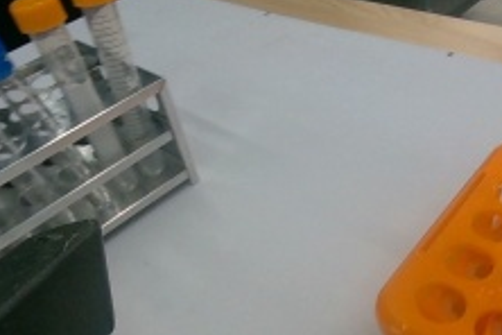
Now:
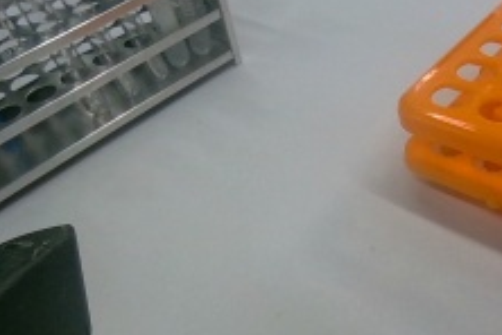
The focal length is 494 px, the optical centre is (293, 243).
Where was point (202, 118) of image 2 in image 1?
[151, 258]
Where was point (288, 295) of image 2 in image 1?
out of view
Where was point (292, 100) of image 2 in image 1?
[255, 238]
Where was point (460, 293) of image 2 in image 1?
out of view
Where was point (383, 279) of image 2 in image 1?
out of view
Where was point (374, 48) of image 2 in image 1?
[348, 170]
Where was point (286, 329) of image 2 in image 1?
out of view
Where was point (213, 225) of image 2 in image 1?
out of view
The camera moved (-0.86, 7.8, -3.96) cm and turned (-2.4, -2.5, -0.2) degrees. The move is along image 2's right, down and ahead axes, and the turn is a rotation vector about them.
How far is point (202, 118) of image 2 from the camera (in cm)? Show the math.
Match in image 1: (151, 258)
Lens distortion: small
Without the rotation = (151, 258) rotated by (2.4, 2.5, 0.2) degrees = (174, 237)
Parallax in y = 237 - 118 = 119 px
Pixels from centre = 237 - 243 = -6 px
Depth = (focal length * move down - pixels from centre * move ahead) / parallax = (494 * 7.8 - (-6) * (-3.96)) / 119 = (3853.2 - 23.76) / 119 = 3829.44 / 119 = 32.2 cm
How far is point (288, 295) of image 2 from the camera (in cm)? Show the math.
Match in image 1: out of view, so can't triangulate
Depth: about 21.9 cm
